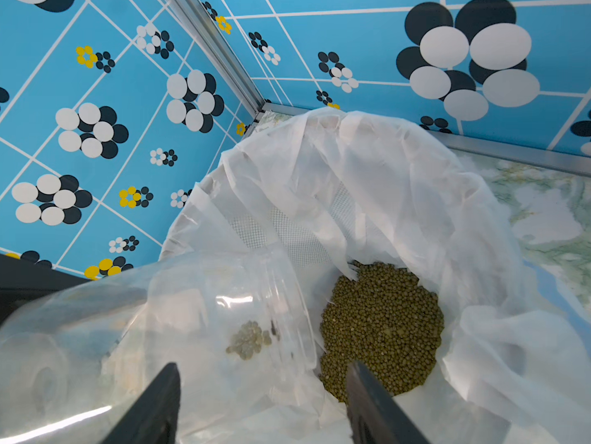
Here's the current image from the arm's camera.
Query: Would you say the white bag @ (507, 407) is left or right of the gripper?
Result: right
